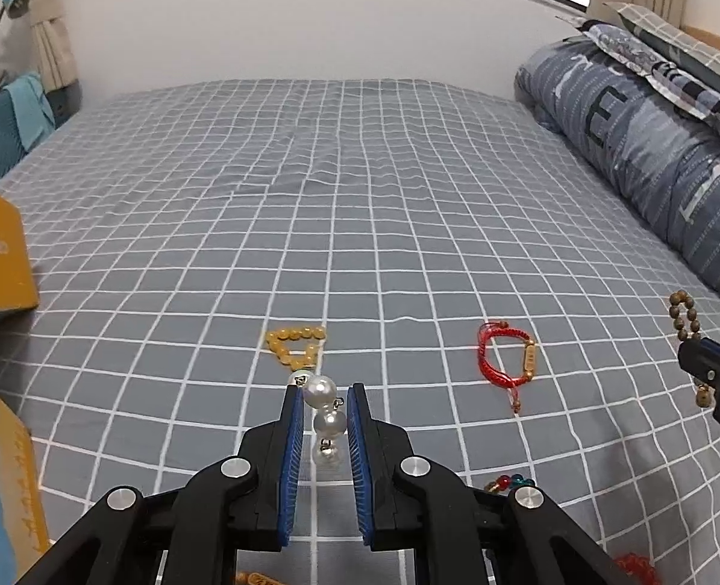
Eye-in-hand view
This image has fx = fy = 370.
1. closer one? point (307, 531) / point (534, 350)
point (307, 531)
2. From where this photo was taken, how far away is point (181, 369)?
approximately 25.9 centimetres
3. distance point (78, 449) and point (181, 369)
approximately 10.6 centimetres
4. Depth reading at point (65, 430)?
approximately 19.6 centimetres
